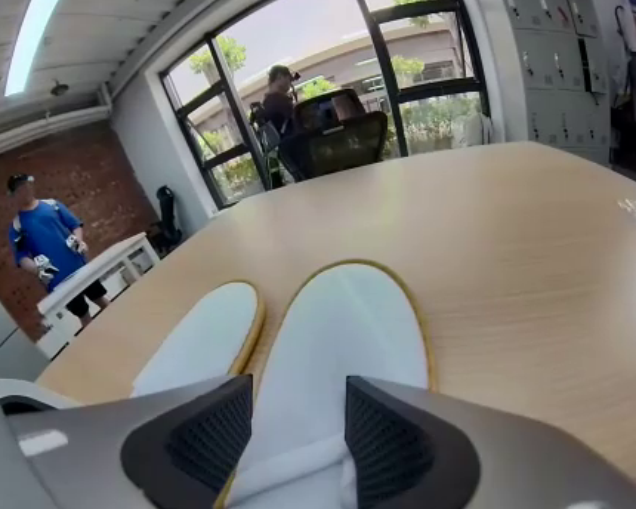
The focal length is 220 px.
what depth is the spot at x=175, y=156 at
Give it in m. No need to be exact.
~2.4 m
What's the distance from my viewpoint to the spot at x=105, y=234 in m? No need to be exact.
~2.3 m
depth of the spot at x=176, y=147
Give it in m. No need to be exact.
~2.4 m
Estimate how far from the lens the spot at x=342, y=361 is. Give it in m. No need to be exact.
~0.1 m
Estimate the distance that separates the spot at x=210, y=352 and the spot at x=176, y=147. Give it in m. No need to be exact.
~3.2 m
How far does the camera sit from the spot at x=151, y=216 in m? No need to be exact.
~3.0 m
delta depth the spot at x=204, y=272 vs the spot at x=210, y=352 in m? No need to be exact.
~0.2 m
